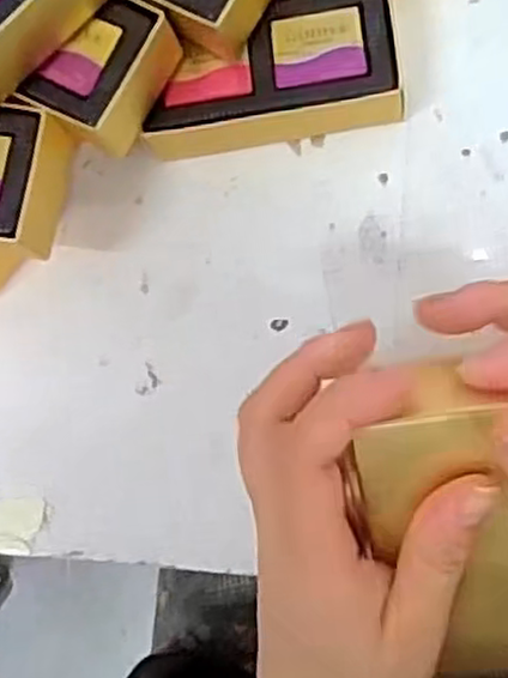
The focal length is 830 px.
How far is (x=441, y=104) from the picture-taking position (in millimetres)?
372

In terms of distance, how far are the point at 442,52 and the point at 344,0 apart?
0.172ft

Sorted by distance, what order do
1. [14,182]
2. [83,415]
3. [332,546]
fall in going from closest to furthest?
[332,546], [14,182], [83,415]

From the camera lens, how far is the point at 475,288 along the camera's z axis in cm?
25.1

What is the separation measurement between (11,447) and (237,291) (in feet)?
0.415

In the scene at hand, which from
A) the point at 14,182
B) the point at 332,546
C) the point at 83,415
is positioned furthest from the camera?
the point at 83,415

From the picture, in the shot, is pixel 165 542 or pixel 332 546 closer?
pixel 332 546

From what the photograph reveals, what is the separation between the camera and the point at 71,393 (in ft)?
1.257

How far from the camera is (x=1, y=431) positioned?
0.387 meters

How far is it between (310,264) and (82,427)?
127mm

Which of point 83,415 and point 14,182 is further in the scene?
point 83,415

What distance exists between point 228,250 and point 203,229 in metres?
0.016

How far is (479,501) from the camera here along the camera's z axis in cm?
22.8

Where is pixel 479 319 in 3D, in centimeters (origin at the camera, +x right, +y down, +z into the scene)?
(6.9, -0.6, 24.8)

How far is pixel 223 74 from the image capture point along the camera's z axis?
1.199 ft

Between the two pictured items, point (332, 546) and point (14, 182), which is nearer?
point (332, 546)

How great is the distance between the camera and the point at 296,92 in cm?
35.9

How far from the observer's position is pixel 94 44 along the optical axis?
34.0 centimetres

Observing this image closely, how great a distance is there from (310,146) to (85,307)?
0.127m

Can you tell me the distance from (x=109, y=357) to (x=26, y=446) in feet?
0.182

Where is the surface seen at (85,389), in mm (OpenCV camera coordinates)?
(-76, 24, 382)

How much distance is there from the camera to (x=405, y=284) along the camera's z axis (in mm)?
363

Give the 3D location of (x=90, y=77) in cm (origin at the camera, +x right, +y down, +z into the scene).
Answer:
(-6.4, -10.4, 33.9)
